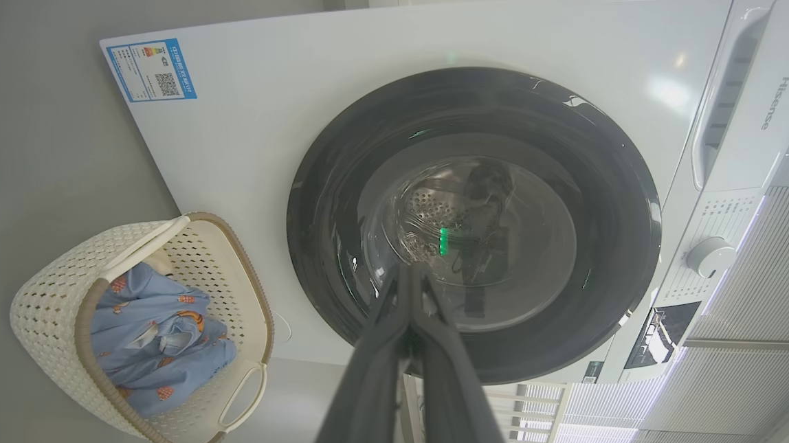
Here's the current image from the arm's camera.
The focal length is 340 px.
Where would you grab the basket located at (57, 297), its left or right side, to pull it out toward the nearest side edge of the image?
left
Which edge of the photo, right or left, is the basket located at (57, 297) farther from?
right
